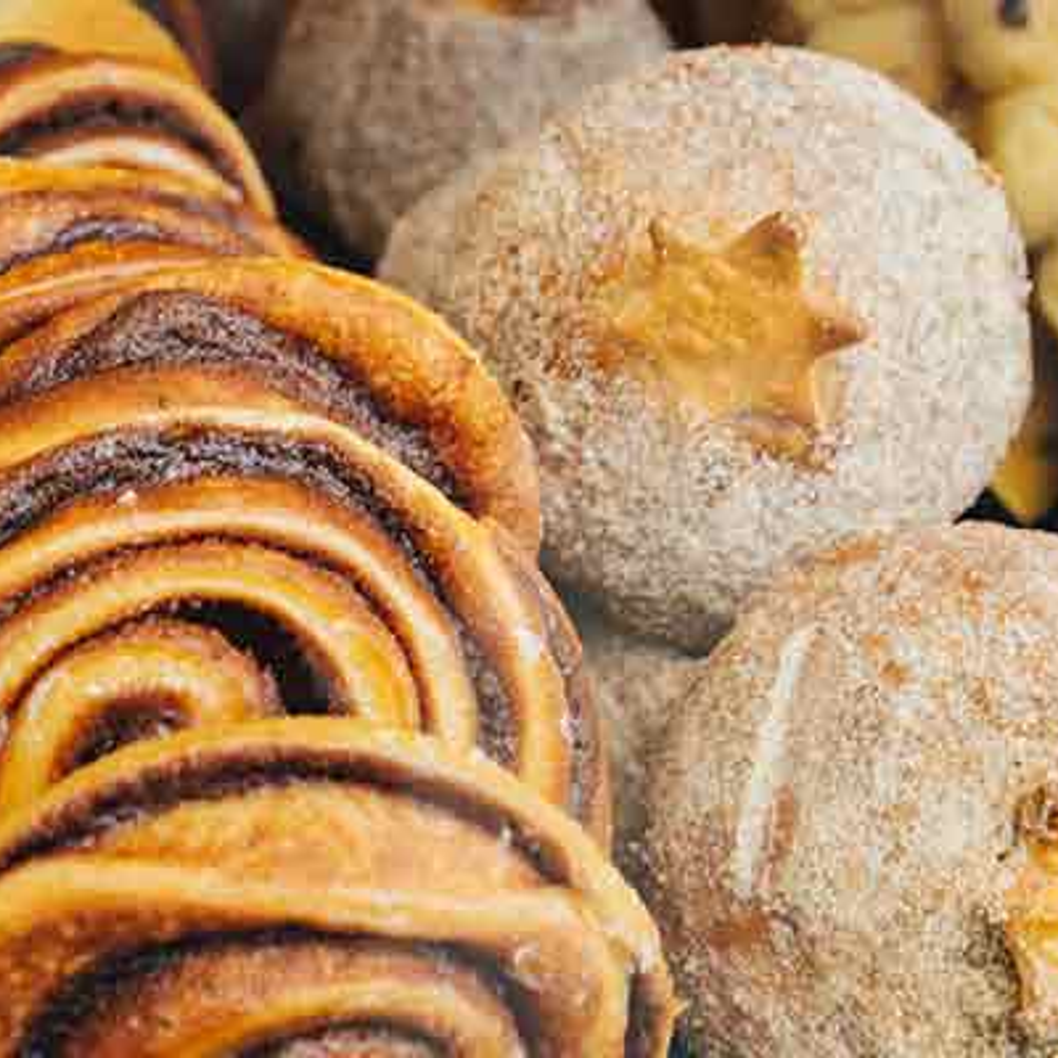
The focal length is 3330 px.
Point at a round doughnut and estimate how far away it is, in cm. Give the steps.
Location: (736, 324)
Opposite edges: (382, 276), (1027, 329)
Size in pixels = √((1027 - 382)² + (329 - 276)²) = 647 px
Physical size ≈ 8.5 cm
Depth = focal length · physical size / size in pixels = 3330 · 8.5 / 647 = 43.7 cm
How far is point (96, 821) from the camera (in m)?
0.355
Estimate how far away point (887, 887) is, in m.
0.389
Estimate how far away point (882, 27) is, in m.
0.512
